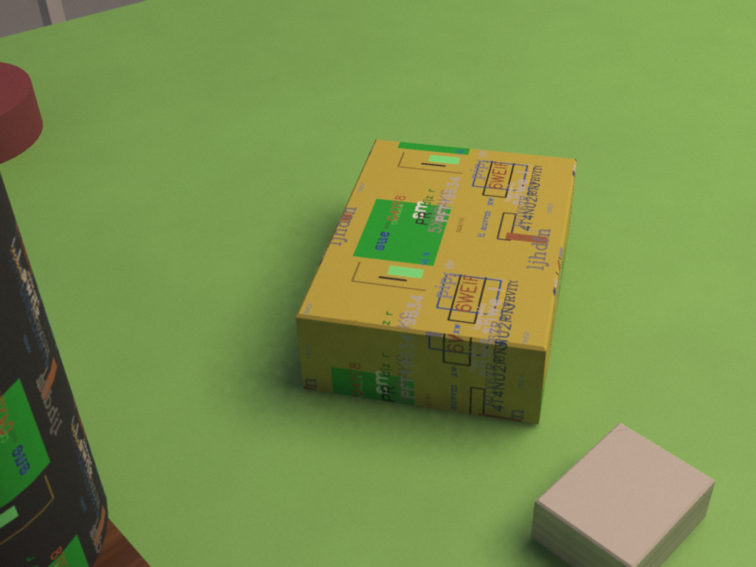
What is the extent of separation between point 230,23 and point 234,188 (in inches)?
5.55

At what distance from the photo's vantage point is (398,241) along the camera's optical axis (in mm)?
297

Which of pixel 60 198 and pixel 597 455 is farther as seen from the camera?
pixel 60 198

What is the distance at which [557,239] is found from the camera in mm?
295

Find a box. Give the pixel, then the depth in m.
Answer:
[441,281], 0.282 m

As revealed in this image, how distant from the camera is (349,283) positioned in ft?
0.927

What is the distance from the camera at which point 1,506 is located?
20.4cm

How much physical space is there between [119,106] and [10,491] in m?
0.250

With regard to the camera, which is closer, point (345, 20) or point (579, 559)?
point (579, 559)

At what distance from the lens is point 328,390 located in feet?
0.949

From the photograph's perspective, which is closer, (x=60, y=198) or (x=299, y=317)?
(x=299, y=317)

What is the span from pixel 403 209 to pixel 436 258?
0.087ft

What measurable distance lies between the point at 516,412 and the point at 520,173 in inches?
3.30

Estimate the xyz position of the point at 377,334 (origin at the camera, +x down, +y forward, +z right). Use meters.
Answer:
(0.014, 0.270, 0.000)

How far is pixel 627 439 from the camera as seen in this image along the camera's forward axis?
25.4 cm

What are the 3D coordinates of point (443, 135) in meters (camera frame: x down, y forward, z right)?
(-0.058, 0.397, 0.026)

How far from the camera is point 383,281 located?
283mm

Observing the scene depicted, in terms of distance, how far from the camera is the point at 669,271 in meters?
0.328
